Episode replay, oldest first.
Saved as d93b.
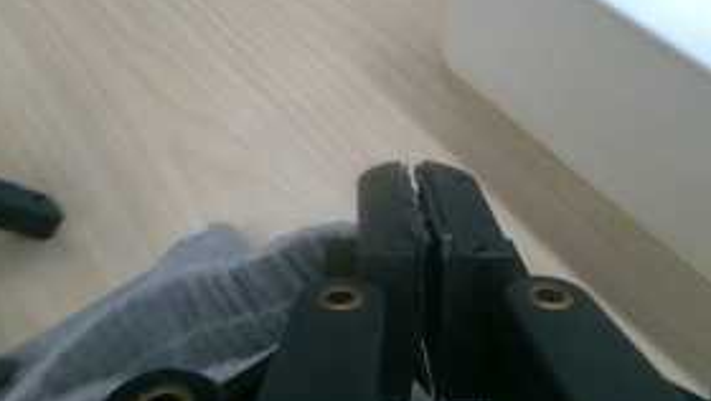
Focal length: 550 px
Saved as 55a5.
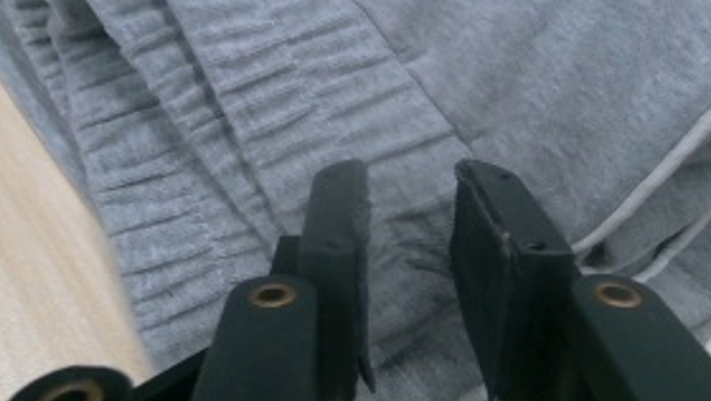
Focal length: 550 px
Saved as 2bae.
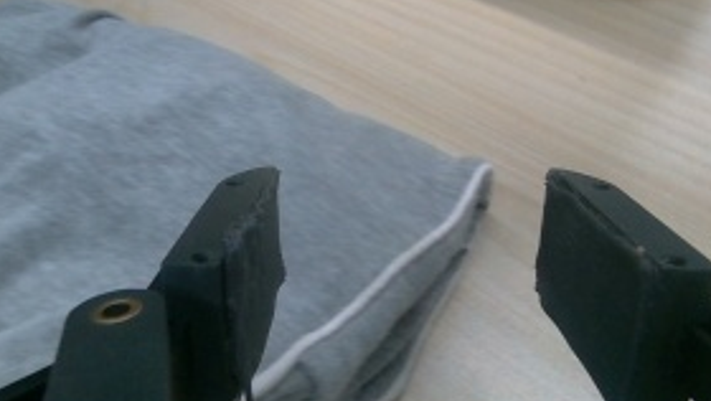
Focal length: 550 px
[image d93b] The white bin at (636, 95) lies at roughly 18.3 centimeters from the camera.
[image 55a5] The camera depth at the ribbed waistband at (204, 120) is 12.7 centimeters.
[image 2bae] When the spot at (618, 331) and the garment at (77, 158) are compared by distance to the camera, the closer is the spot at (618, 331).
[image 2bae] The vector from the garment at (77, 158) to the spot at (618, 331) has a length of 16.9 centimeters.
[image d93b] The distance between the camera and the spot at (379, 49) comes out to 28.9 centimeters.
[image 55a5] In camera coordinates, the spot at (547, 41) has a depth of 14.2 centimeters.
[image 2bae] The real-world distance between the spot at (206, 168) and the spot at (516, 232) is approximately 10.2 centimeters.
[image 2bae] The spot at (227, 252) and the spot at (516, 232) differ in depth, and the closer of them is the spot at (227, 252).
